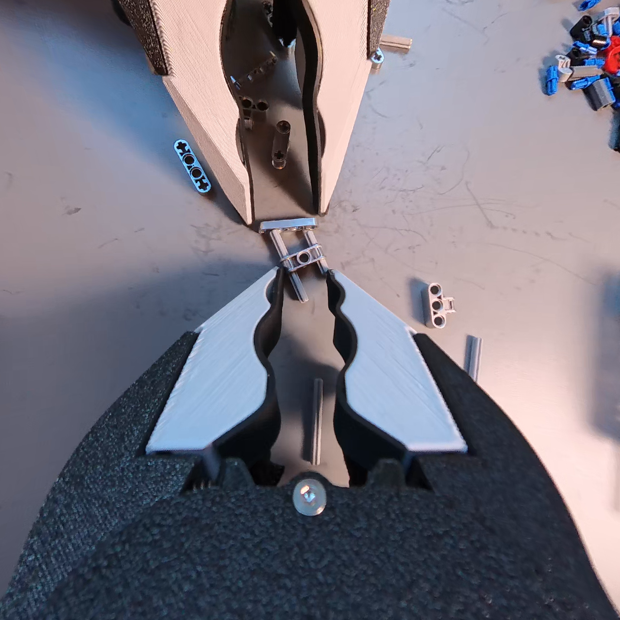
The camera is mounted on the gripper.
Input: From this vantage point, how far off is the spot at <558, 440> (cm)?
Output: 16.0
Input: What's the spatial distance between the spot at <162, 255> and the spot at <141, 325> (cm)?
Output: 3.6
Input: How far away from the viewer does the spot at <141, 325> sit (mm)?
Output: 145
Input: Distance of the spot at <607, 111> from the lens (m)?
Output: 0.186
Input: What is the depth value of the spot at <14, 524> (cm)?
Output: 13.0
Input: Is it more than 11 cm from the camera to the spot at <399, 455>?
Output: nope
